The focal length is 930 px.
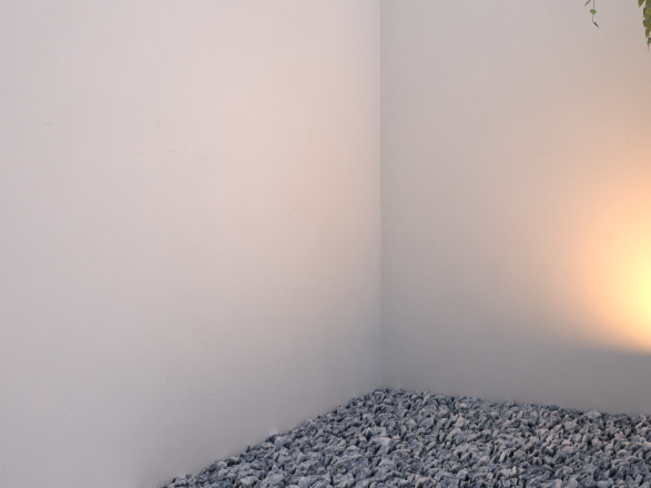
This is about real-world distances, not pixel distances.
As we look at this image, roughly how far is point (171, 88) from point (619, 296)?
6.35 ft

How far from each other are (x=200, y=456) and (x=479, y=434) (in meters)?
1.04

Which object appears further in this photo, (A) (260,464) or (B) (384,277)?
(B) (384,277)

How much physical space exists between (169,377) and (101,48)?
1.12 m

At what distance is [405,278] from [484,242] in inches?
17.8

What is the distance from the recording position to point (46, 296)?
3.19 meters

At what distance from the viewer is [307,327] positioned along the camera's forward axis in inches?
165

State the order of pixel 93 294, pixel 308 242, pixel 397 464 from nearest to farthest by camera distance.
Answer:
1. pixel 93 294
2. pixel 397 464
3. pixel 308 242

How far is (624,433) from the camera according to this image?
3.73 m

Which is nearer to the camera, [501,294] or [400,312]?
[501,294]

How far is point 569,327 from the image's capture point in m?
4.10

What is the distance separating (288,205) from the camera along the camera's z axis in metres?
4.06

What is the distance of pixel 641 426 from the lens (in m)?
3.79

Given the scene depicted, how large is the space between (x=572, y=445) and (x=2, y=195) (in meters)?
2.12

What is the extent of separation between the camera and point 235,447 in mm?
3889

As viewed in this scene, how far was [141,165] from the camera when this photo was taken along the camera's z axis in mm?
3443

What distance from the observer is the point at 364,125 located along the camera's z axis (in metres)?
4.45

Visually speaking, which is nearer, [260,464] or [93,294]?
[93,294]

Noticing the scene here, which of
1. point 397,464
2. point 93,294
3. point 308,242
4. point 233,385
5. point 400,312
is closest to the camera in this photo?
point 93,294

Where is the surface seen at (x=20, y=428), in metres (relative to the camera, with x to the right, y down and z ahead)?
(-0.82, 0.54, 3.15)

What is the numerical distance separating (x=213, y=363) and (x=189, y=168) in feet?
2.37

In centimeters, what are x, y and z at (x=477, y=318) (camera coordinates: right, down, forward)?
(68, 35, 436)

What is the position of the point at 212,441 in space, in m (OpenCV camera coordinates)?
(-0.38, 0.74, 3.79)
